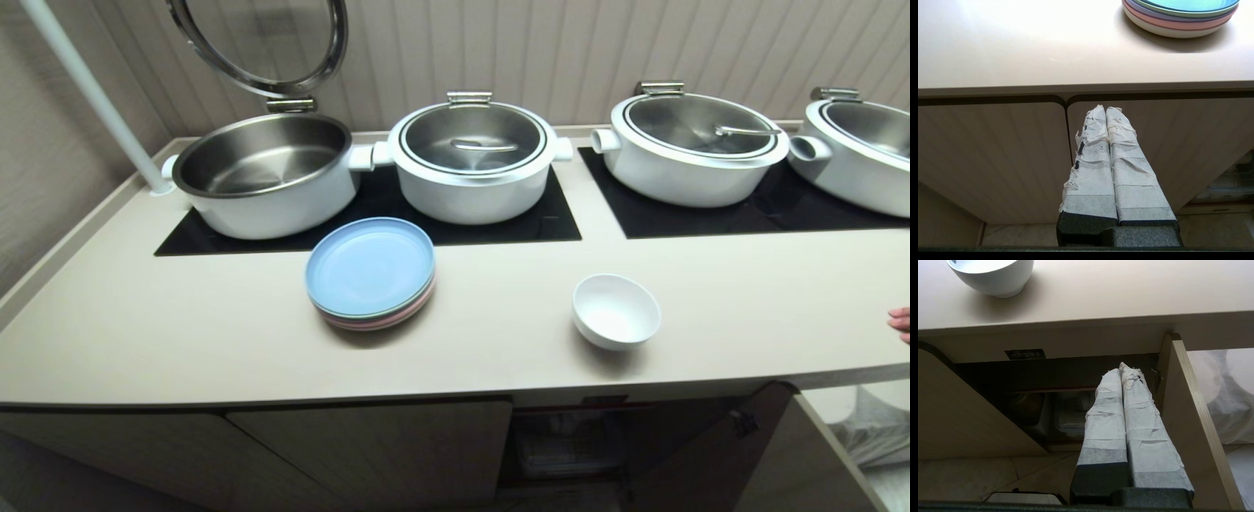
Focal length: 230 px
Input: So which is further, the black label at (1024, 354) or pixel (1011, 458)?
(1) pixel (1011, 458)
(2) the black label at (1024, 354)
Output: 1
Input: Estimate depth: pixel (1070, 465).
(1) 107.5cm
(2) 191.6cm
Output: 1
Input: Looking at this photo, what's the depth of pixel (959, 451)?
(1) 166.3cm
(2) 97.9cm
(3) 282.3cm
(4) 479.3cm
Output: 2
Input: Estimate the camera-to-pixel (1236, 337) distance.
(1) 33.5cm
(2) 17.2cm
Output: 1
